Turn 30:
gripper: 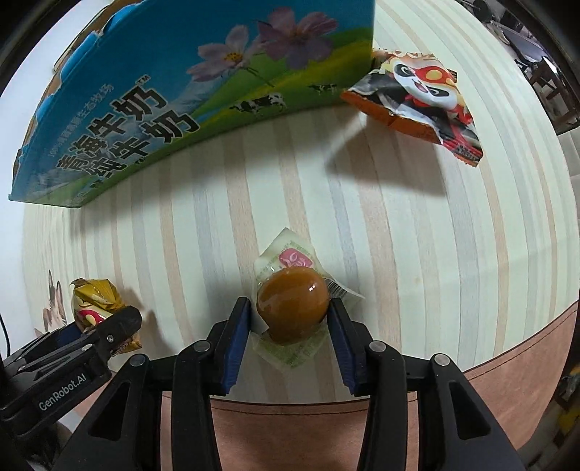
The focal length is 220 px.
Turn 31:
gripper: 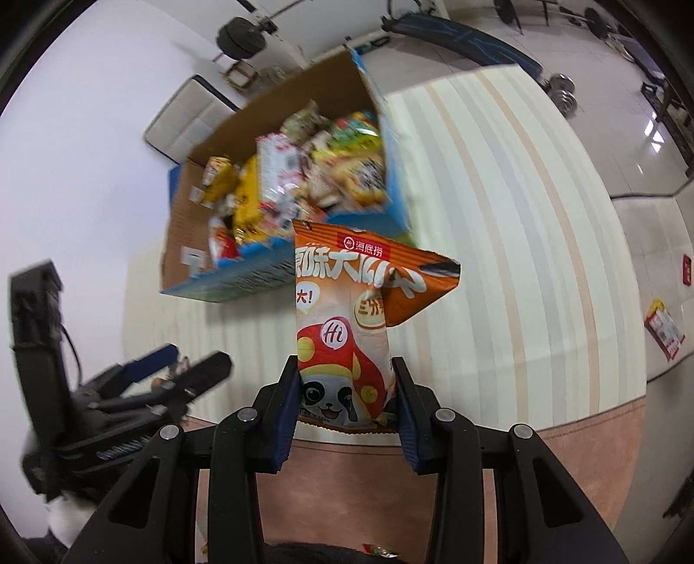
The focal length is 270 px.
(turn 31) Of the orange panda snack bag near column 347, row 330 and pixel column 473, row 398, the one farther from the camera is pixel column 473, row 398.
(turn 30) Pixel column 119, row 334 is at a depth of ten centimetres.
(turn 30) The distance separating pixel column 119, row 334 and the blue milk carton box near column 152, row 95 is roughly fourteen centimetres.
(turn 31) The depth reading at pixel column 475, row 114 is twenty-five centimetres.
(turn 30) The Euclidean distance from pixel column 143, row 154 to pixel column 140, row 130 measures three centimetres.
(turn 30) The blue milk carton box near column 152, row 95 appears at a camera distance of seven centimetres.
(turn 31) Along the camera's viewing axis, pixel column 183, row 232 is thirty-four centimetres out.
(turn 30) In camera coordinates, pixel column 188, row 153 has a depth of fourteen centimetres.
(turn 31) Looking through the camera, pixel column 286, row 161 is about thirty centimetres away.
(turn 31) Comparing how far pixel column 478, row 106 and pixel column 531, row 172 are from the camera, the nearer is pixel column 531, row 172.
